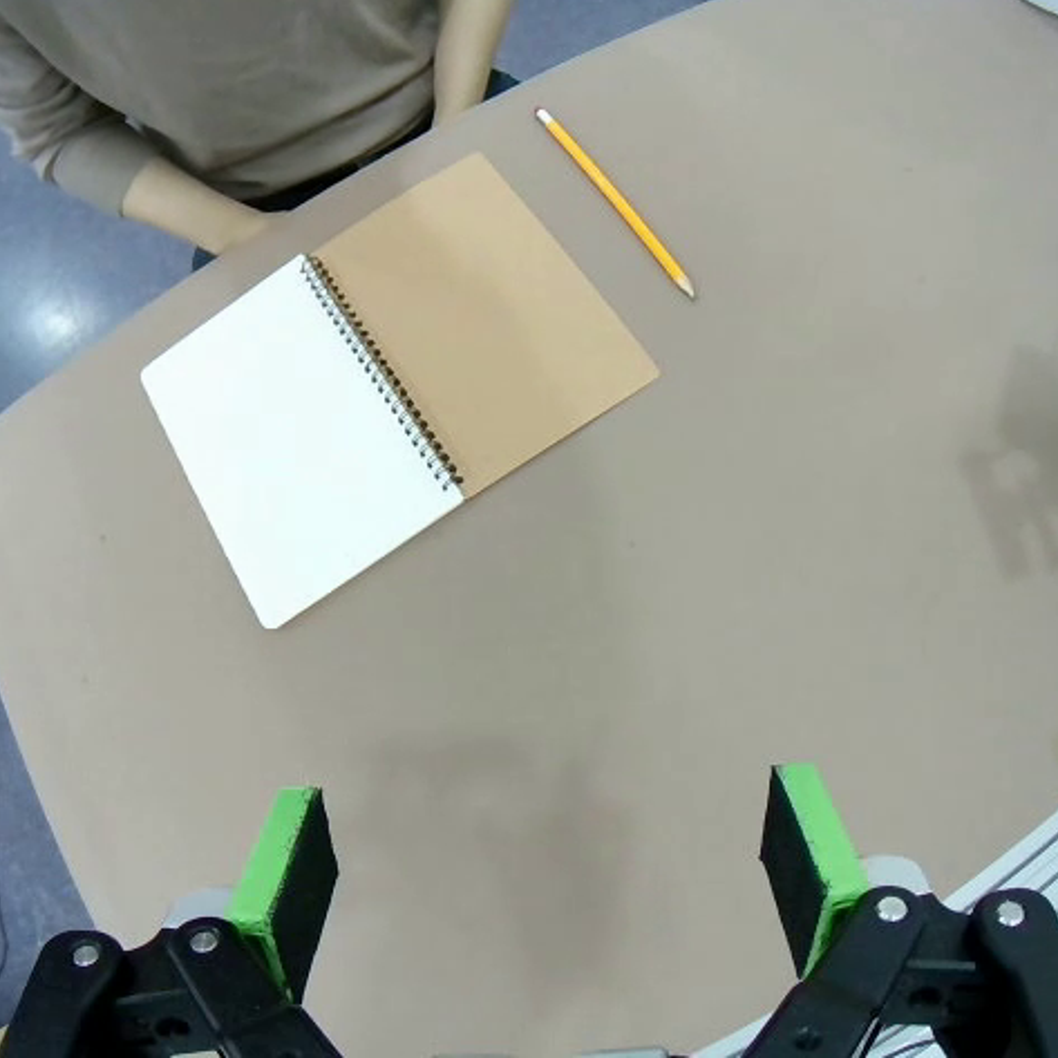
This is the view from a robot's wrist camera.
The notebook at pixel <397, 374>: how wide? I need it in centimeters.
28.0 cm

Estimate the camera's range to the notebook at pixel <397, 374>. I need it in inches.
19.3 in

